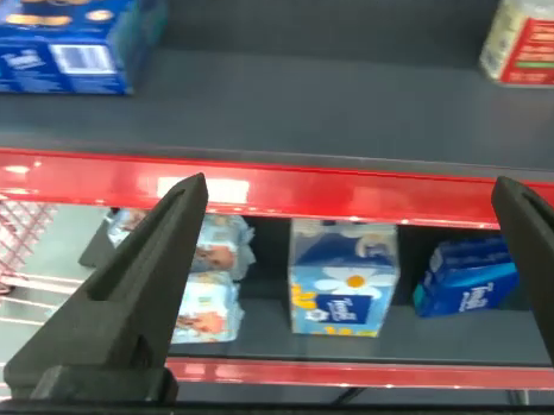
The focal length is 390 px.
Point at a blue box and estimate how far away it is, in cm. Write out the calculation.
Pixel: (345, 259)
Opposite edges: (289, 276), (396, 281)
Span in pixels = √((396 - 289)² + (281 - 276)²) = 107 px
Actual span ≈ 13.7 cm
Distance = focal length × actual span / span in pixels = 390 × 13.7 / 107 = 49.9 cm
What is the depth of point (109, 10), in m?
0.31
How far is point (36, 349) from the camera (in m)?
0.07
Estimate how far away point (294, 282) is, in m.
0.51
